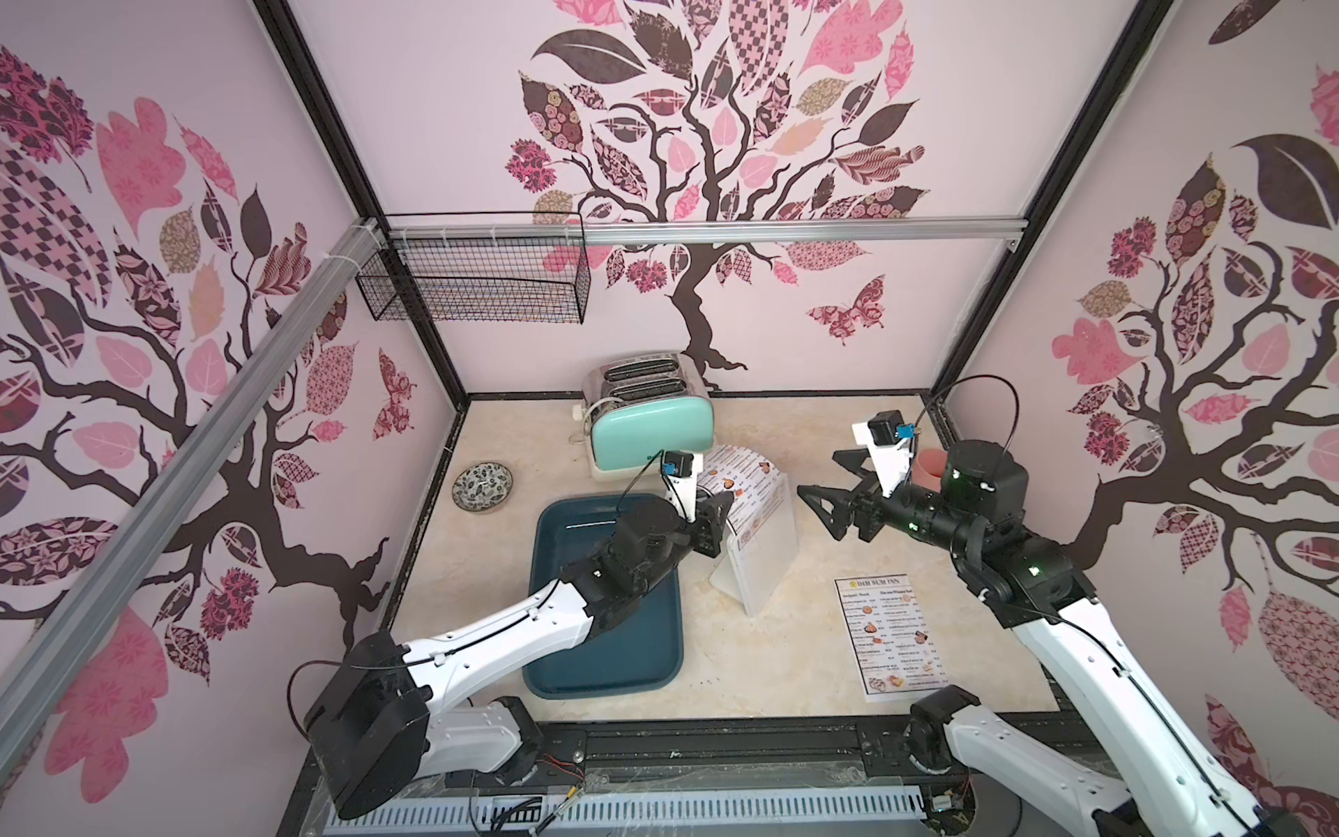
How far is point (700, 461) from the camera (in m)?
0.671
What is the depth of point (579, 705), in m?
0.799
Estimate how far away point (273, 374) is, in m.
0.660
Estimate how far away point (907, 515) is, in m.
0.560
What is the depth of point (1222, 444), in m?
0.631
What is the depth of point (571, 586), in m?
0.565
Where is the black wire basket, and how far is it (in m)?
(461, 269), 0.971 m
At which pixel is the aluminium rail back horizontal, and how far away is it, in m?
(557, 225), 0.941 m
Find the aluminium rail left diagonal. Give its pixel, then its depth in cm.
(316, 305), 74.0 cm
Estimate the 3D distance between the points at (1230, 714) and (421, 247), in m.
1.395
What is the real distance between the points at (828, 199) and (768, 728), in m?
0.911
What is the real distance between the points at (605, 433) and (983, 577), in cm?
66.8
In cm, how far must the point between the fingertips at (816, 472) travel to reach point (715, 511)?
14.4
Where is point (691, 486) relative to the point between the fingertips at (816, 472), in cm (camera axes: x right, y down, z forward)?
-16.3, 1.9, 0.4
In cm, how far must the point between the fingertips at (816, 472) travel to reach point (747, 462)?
16.6
